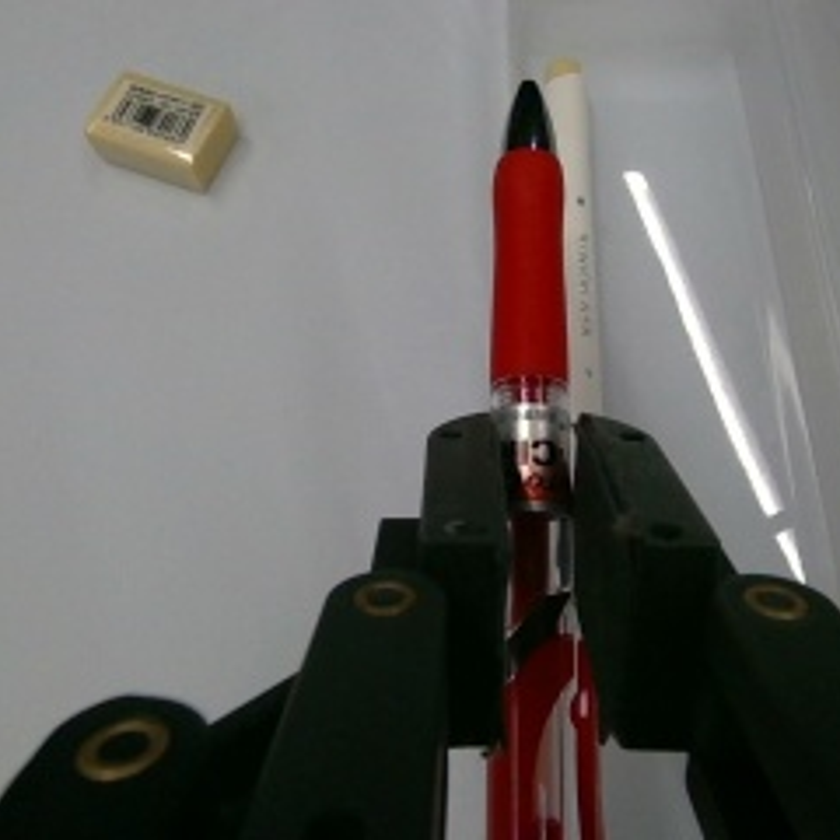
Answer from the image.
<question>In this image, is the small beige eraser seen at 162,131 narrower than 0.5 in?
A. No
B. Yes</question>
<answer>A</answer>
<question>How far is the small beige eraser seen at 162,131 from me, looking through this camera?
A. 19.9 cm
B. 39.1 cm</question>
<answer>A</answer>
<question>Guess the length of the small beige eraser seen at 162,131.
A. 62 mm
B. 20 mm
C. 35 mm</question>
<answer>C</answer>
